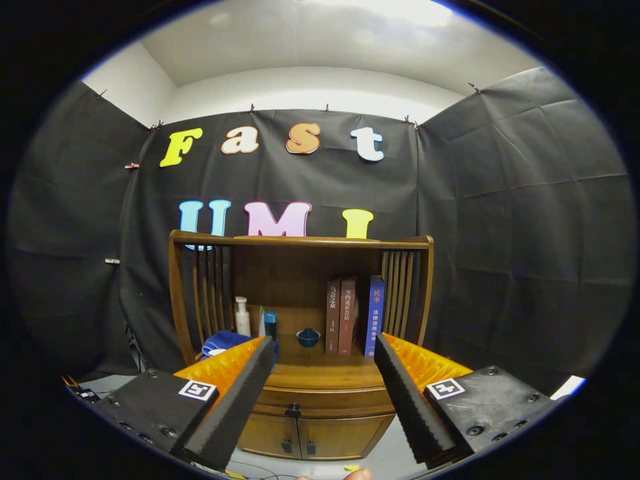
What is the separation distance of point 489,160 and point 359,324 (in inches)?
37.18

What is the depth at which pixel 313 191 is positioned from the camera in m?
1.057

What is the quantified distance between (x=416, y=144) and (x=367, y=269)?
3.244ft

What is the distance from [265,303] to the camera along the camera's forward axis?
714 mm

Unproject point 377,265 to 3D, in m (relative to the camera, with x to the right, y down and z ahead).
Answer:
(0.196, 0.097, 0.721)

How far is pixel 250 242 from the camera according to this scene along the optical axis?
1.283 ft

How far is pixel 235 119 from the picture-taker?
106.8 centimetres

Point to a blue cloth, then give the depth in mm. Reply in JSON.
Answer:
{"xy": [221, 345], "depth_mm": 444}

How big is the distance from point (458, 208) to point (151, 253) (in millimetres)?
1640

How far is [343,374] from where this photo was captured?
44.6 cm

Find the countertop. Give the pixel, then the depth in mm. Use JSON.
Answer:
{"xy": [327, 373], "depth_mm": 451}

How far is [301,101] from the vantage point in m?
1.130

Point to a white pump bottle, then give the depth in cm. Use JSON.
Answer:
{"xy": [241, 317], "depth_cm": 59.0}

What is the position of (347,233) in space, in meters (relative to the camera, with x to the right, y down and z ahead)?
(0.133, -0.039, 1.049)

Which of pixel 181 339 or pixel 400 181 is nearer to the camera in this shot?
pixel 181 339

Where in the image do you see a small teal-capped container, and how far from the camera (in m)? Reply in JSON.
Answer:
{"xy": [270, 324], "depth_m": 0.586}

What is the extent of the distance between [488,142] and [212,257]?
3.964 feet

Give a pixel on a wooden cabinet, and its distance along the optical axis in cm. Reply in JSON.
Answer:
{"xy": [299, 314], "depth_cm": 71.1}

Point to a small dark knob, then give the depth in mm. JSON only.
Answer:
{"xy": [293, 411], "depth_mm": 347}

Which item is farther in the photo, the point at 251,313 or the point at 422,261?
the point at 251,313

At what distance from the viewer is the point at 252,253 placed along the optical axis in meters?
0.725

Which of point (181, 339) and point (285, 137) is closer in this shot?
point (181, 339)

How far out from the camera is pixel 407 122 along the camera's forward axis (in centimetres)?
114.4
